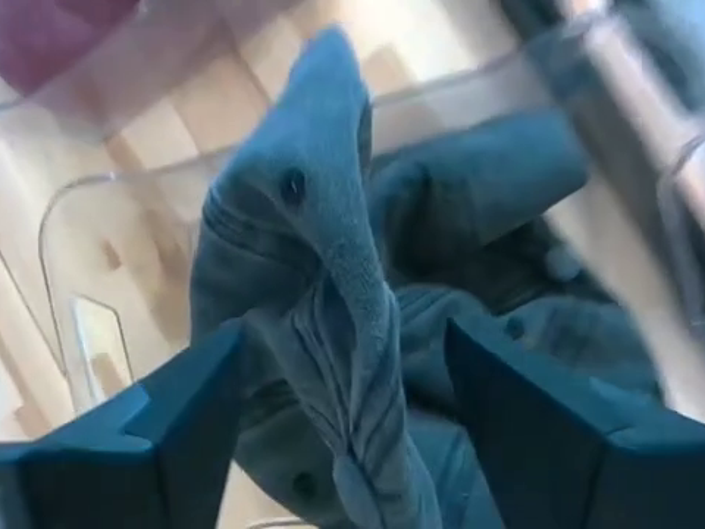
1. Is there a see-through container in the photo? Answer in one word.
Yes
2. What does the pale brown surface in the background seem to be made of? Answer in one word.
Wood
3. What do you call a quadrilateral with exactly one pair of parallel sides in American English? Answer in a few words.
A trapezoid
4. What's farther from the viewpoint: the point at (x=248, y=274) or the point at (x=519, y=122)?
point at (x=519, y=122)
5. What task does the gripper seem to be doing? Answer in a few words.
Handling cloth in a bin
